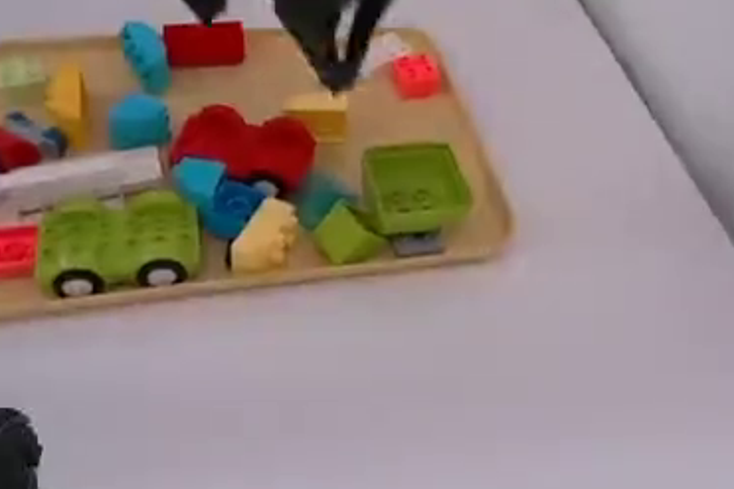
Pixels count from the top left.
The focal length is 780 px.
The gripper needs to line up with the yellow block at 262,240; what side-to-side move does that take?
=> left: 91 millimeters
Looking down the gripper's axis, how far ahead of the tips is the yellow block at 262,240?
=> roughly 346 millimeters
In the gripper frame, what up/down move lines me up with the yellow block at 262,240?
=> down: 183 millimeters
